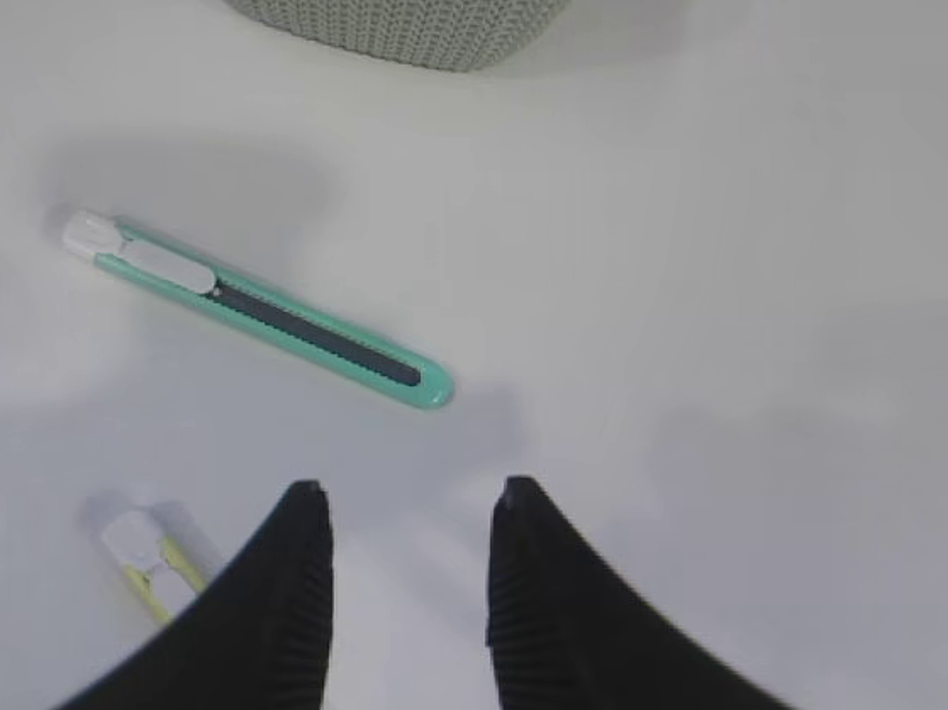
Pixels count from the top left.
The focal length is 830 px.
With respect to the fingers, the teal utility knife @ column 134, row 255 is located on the left.
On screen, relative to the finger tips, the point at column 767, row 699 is lower.
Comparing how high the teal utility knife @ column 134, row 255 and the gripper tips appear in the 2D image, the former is higher.
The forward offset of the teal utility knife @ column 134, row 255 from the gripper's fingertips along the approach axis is 145 mm.
